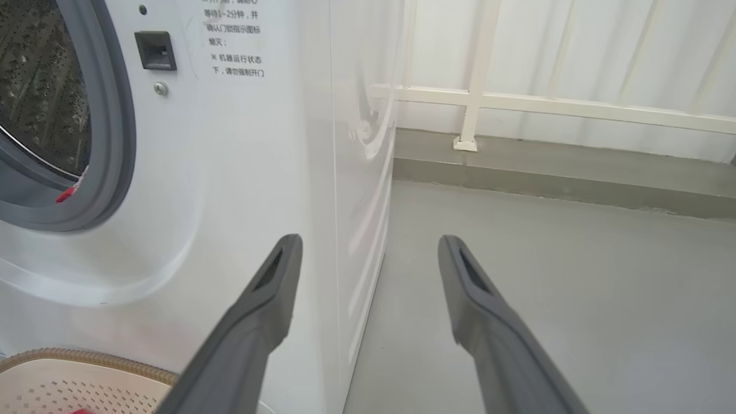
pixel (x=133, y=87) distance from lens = 0.226 metres
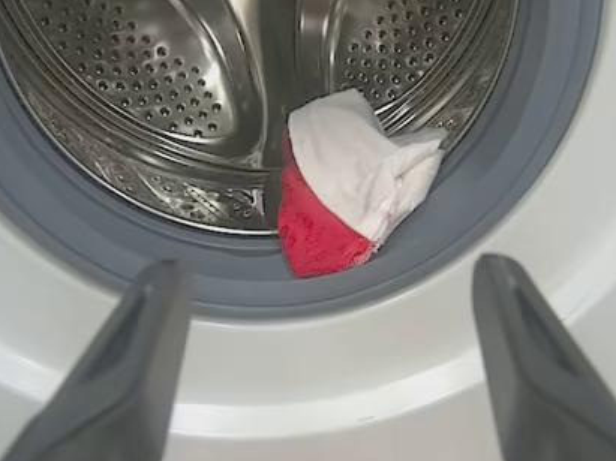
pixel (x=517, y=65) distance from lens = 0.405 metres
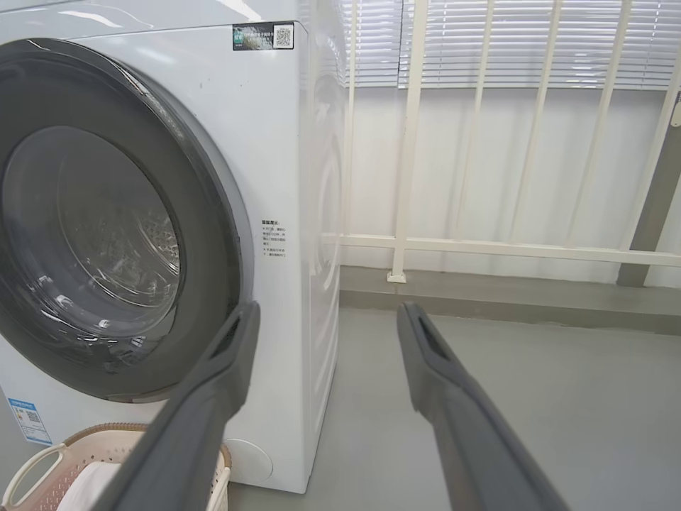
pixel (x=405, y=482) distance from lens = 0.652 metres
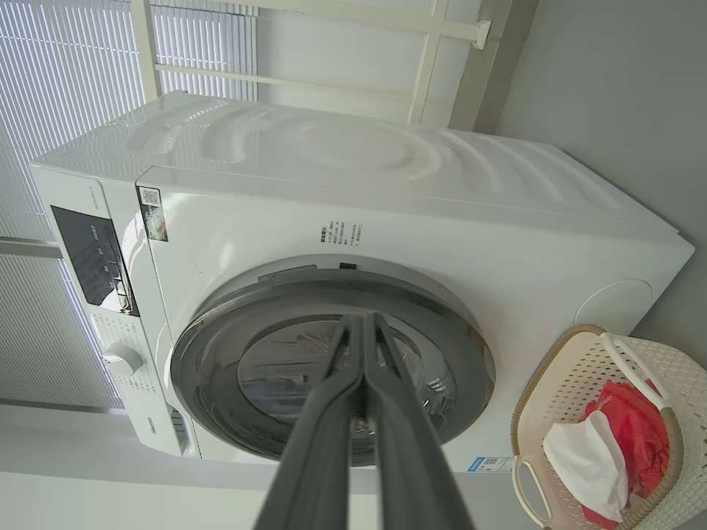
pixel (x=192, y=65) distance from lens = 1.270 metres
